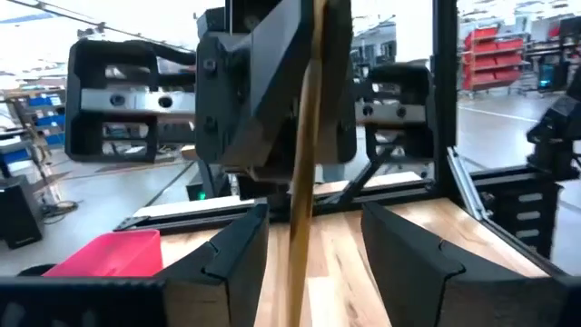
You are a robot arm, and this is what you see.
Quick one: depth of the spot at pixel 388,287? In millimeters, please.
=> Depth: 84 mm.
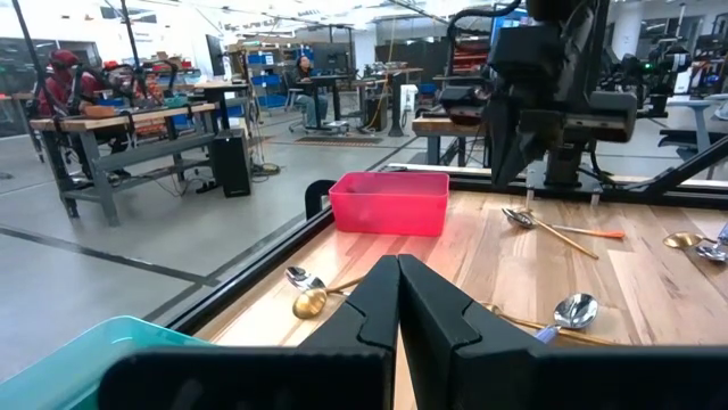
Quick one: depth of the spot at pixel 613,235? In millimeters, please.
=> Depth: 528 mm.
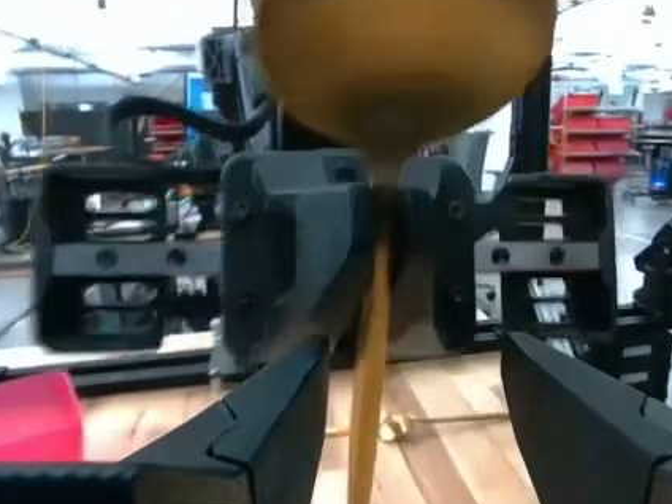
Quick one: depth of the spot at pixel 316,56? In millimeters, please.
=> Depth: 77 mm.
